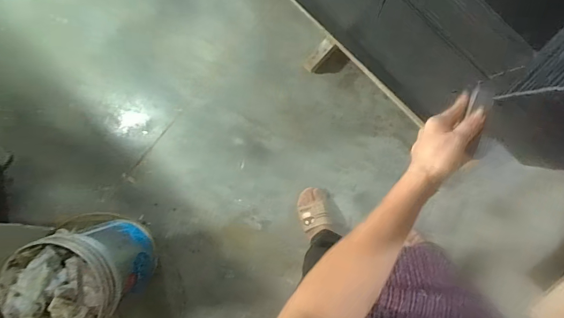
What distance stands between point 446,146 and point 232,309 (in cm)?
140.4

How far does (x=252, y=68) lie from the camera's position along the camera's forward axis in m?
1.462

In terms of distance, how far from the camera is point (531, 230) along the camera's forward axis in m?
1.252

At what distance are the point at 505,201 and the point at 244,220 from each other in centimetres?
95.4

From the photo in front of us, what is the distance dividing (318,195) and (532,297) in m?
0.803

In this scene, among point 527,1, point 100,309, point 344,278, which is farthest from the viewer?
point 100,309

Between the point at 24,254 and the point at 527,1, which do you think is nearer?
the point at 527,1

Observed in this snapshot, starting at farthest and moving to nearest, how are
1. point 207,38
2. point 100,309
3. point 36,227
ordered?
1. point 36,227
2. point 207,38
3. point 100,309

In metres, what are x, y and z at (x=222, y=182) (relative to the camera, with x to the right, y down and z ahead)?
(-0.229, 0.092, 1.500)

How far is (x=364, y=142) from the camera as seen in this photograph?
1.388m

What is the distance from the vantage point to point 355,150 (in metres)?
1.402

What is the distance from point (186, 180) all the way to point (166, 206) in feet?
0.449

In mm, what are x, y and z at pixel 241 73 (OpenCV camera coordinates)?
(-153, -325, 1479)

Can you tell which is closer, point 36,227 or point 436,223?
point 436,223

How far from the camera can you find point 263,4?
139.5 cm

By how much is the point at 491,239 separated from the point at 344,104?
2.332 ft

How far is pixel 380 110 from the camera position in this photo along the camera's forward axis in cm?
136.4

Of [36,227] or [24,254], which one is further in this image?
[36,227]

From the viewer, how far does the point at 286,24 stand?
1358 millimetres

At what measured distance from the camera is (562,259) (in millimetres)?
1198

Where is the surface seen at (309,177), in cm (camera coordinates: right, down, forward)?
(10.6, 6.9, 143.9)

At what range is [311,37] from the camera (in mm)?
1320

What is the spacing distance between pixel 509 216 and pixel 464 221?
0.148 metres
